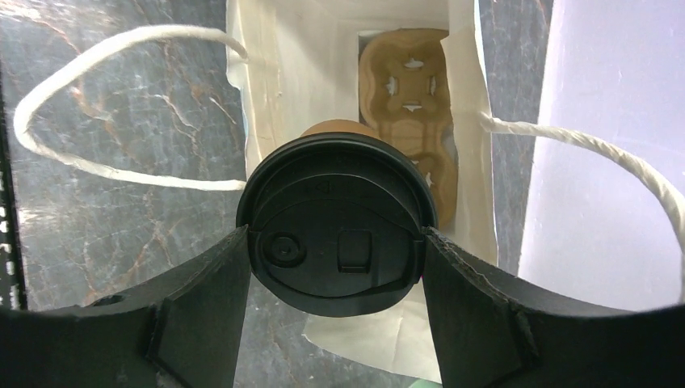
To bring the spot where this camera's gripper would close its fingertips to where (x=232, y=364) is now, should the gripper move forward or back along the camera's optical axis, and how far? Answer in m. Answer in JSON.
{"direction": "back", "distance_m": 0.035}

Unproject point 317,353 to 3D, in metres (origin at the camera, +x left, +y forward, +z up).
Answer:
(0.030, 0.446, -0.203)

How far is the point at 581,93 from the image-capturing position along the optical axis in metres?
0.579

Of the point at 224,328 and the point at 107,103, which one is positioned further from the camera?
the point at 107,103

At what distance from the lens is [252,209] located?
14.3 cm

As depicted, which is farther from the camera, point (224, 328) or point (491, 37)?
point (491, 37)

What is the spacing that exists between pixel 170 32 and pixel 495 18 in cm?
45.1

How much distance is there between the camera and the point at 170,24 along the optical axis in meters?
0.305

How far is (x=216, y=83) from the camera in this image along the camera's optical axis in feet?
1.089

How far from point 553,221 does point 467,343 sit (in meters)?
0.642

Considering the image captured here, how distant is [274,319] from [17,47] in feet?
1.106

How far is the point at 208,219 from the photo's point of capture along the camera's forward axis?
0.349m

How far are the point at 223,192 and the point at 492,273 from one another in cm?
30.5

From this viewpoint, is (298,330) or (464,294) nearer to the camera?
(464,294)

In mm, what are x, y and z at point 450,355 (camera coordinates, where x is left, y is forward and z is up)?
(-34, 107, -49)

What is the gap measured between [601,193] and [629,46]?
226mm

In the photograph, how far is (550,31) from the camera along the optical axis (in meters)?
0.592

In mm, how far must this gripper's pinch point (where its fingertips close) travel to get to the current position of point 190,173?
236

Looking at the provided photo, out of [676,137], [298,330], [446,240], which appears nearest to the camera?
[446,240]

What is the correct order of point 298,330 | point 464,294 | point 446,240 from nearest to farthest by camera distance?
1. point 464,294
2. point 446,240
3. point 298,330

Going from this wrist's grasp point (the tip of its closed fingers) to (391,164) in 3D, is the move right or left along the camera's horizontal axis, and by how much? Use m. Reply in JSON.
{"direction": "right", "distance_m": 0.022}

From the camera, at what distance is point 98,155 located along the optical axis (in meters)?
0.294

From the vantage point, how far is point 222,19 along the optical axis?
0.325 m

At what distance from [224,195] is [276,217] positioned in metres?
0.237

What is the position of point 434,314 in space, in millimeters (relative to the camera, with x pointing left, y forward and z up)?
(-34, 125, -43)

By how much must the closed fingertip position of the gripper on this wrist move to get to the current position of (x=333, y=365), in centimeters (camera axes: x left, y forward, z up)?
(0.9, 31.5, -21.1)

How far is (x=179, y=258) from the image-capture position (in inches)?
13.45
